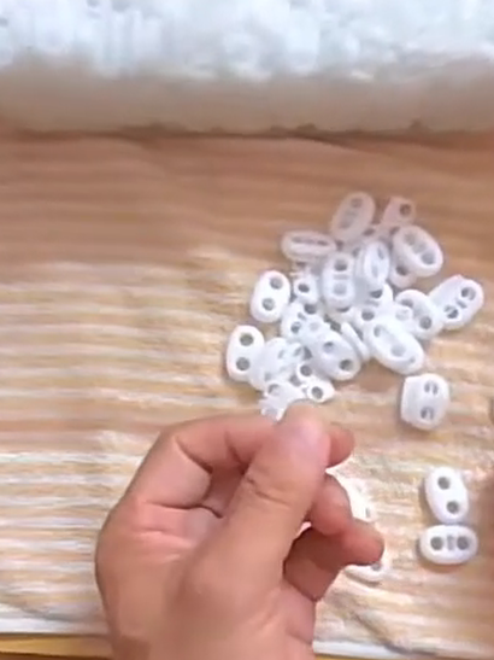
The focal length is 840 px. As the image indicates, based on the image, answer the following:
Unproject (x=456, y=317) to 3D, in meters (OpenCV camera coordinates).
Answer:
(0.085, -0.004, 0.341)

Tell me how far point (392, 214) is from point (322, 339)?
0.061 meters

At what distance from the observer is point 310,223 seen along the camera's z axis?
0.351 meters

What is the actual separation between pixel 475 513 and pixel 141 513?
0.140 meters

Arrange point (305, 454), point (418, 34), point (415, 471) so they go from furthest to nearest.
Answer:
point (415, 471)
point (418, 34)
point (305, 454)

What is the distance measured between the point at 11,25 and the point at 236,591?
20.7 cm

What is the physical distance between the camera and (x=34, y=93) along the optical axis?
0.310 m

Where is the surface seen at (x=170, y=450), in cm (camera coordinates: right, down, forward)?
(-2.5, 4.0, 27.1)

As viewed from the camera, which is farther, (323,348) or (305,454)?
(323,348)

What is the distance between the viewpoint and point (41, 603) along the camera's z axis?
1.044 ft

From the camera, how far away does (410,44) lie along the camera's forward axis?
291 millimetres

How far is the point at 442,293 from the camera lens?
0.344m

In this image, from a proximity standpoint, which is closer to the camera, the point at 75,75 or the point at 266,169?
the point at 75,75

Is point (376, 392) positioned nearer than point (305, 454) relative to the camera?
No

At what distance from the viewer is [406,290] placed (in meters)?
0.345

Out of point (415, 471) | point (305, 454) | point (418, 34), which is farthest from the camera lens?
point (415, 471)

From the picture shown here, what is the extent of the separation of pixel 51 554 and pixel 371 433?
13.7 centimetres

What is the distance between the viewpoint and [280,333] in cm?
34.1

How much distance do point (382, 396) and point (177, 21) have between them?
15.8 cm

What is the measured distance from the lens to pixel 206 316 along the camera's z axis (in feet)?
1.145

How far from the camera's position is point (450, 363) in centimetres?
34.0

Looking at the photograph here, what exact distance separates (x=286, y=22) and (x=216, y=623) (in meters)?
0.207

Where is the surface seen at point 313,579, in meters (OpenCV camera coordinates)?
(0.024, 0.088, 0.288)
